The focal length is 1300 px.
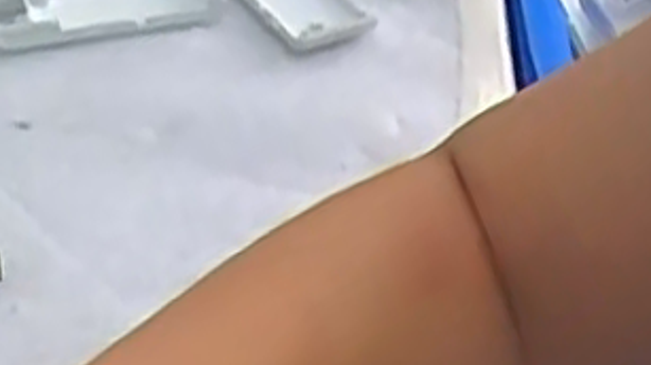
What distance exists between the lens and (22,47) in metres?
0.542

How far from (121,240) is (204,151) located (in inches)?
2.27

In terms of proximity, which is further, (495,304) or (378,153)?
(378,153)

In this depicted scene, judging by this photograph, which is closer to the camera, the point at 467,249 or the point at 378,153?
the point at 467,249

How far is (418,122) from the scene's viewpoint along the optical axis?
0.520 meters

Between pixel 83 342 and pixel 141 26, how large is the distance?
0.565 ft

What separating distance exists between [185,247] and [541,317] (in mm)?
155

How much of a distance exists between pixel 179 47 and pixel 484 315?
0.776 ft

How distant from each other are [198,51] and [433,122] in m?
0.104

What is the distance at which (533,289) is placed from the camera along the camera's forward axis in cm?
36.2

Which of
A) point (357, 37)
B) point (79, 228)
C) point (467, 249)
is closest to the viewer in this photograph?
point (467, 249)

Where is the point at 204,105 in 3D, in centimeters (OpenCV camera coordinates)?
(-4.8, -3.1, 52.1)

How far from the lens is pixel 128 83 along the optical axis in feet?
1.737

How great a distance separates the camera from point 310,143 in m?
0.511

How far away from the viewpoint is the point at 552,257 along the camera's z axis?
0.362 m

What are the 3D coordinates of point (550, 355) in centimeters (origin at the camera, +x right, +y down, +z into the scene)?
(6.3, 4.8, 36.7)

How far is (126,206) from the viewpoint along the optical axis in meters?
0.477

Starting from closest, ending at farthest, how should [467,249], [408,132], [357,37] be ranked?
[467,249] < [408,132] < [357,37]

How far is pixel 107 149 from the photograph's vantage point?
0.502 meters

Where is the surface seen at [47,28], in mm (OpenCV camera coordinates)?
(-117, -65, 548)

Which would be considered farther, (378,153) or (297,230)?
(378,153)

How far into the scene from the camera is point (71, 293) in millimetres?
443

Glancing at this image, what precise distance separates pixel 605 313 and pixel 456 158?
0.060 m
